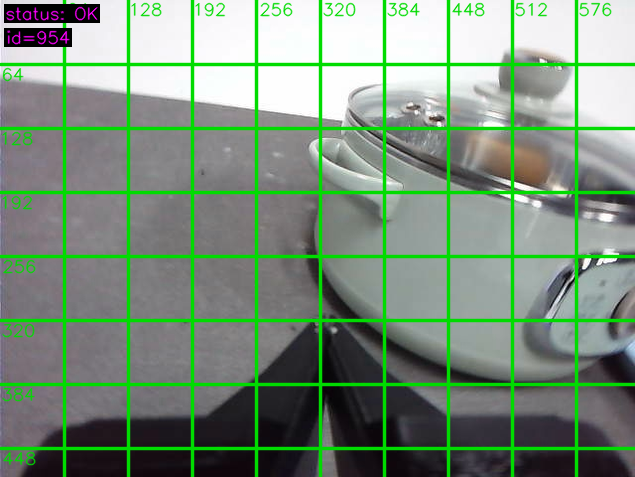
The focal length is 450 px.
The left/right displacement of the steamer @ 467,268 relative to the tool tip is 7.7 centimetres to the right.
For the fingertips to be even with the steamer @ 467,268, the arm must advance 10.8 centimetres.
